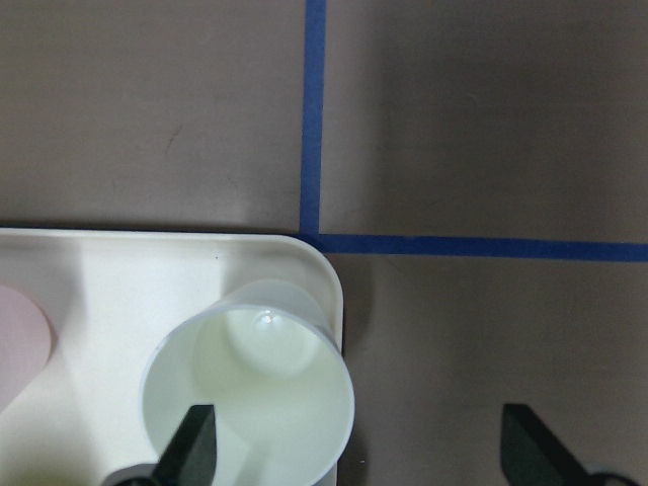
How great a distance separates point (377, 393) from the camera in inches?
9.97

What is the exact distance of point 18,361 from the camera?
8.41 inches

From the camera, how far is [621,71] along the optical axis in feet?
0.740

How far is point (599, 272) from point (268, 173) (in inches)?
6.97

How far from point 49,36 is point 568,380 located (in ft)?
1.032

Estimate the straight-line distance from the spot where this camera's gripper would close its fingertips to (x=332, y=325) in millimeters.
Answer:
81

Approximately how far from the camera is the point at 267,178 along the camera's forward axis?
0.234 m

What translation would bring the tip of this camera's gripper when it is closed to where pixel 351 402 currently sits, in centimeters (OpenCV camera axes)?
(-0.3, 0.1, 1.3)

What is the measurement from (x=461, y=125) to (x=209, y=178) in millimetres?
127

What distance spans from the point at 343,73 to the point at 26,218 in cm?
17.4

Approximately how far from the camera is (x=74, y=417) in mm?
253

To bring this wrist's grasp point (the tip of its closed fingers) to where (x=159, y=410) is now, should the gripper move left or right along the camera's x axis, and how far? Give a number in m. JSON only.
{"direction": "left", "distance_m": 0.076}

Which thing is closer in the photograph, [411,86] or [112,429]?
[411,86]

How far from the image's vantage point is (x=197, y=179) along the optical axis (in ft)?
0.766

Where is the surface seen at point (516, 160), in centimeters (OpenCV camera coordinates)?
(9.4, -4.2, 23.3)

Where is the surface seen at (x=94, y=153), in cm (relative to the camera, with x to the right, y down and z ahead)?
(-11.4, -4.5, 23.1)

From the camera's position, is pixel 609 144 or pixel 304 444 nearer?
pixel 304 444

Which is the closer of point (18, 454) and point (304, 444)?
point (304, 444)

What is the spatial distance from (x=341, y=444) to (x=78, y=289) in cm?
15.7

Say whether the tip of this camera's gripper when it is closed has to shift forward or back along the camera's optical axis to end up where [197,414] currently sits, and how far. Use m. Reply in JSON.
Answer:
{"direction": "back", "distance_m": 0.025}

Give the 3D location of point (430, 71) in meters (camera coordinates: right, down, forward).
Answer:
(0.050, -0.083, 0.225)

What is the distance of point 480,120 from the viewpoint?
0.752ft

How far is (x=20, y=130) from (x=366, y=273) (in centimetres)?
18.5

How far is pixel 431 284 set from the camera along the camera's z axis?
24.3cm

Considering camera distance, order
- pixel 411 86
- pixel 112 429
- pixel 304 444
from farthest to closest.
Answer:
pixel 112 429
pixel 411 86
pixel 304 444

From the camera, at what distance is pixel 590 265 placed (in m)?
0.241

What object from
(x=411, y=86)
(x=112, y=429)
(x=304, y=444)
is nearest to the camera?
(x=304, y=444)
